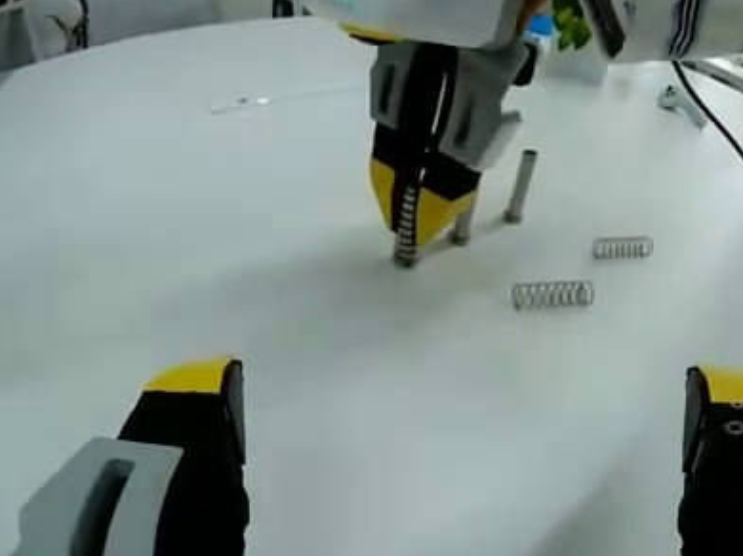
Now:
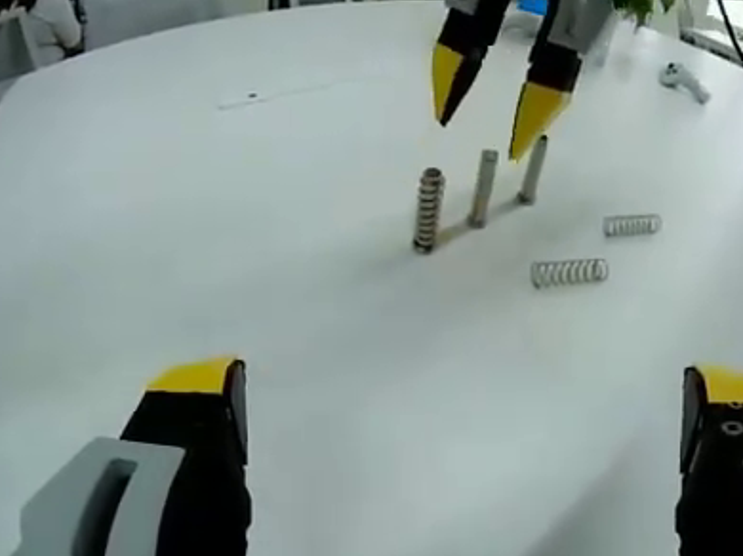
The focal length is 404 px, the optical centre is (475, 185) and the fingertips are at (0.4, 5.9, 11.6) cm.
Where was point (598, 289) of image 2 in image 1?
[584, 312]
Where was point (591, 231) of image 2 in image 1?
[579, 252]
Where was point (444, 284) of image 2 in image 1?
[429, 300]
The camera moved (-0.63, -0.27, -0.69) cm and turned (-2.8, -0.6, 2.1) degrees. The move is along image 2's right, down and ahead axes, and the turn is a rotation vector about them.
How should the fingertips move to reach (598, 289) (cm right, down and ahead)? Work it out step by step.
In image 1: (584, 312)
Lens distortion: small
Without the rotation = (584, 312) rotated by (2.8, 0.6, -2.1) degrees = (591, 287)
Parallax in x = 591 − 598 = -7 px, too small to triangulate
Depth by eye ≈ 25.5 cm
Right of the camera ≈ 8.2 cm
Down from the camera ≈ 7.0 cm
Offset = (right, down, depth) − fingertips = (8.2, 7.0, 25.5) − (0.4, 5.9, 11.6) = (7.8, 1.1, 13.9) cm
Between the fingers? no
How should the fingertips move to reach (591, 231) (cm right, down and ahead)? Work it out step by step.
In image 1: (579, 252)
Lens distortion: small
Without the rotation = (579, 252) rotated by (2.8, 0.6, -2.1) degrees = (585, 228)
Parallax in x = 585 − 591 = -6 px, too small to triangulate
Depth by eye ≈ 31.0 cm
Right of the camera ≈ 9.2 cm
Down from the camera ≈ 3.7 cm
Offset = (right, down, depth) − fingertips = (9.2, 3.7, 31.0) − (0.4, 5.9, 11.6) = (8.8, -2.2, 19.4) cm
Between the fingers? no
